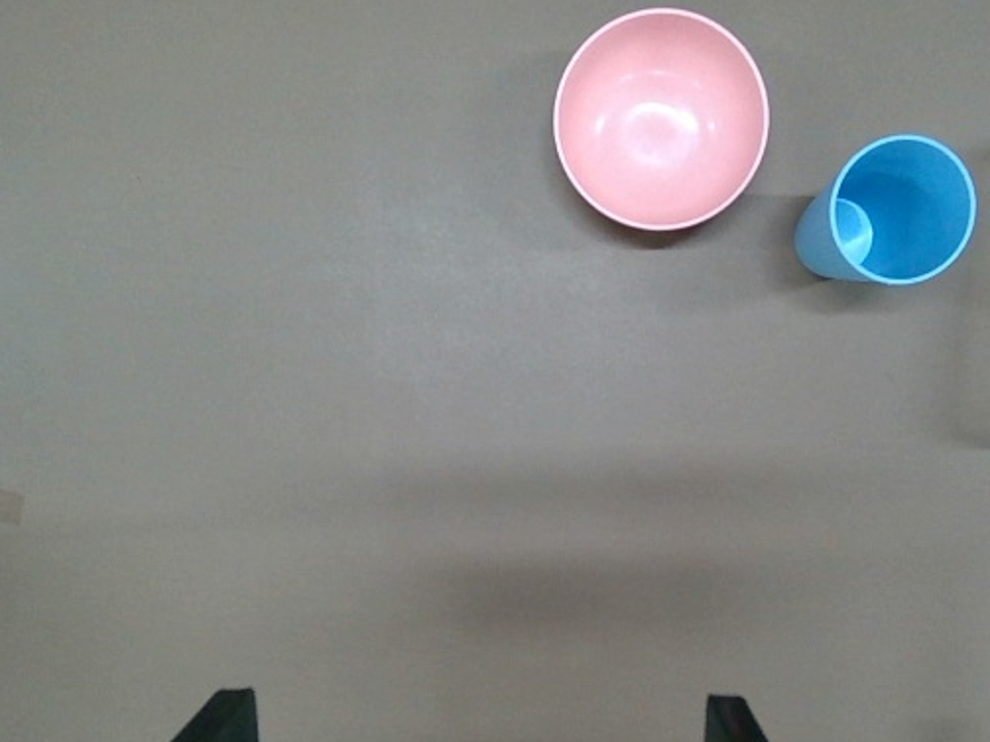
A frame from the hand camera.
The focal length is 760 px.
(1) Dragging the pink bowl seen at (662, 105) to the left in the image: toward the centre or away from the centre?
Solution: toward the centre
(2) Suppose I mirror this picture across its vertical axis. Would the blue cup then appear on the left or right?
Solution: left
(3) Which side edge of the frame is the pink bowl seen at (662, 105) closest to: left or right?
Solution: right
